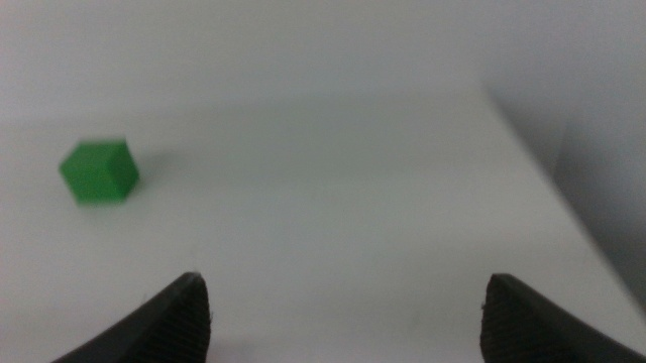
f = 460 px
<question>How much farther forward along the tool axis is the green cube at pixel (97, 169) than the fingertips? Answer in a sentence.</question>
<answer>Depth-wise, along the approach, the green cube at pixel (97, 169) lies in front of the fingers by 0.322 metres.</answer>
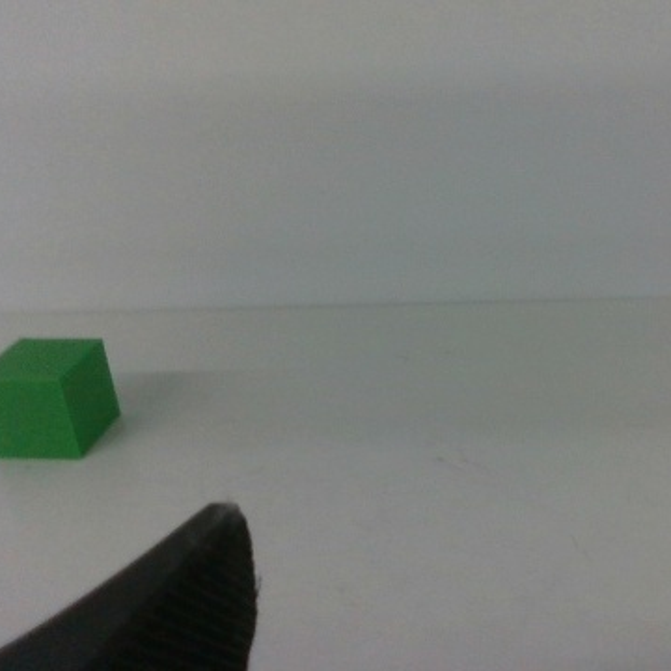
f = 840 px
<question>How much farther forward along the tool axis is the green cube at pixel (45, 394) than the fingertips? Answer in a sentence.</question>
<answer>Depth-wise, along the approach, the green cube at pixel (45, 394) lies in front of the fingers by 0.312 metres.</answer>
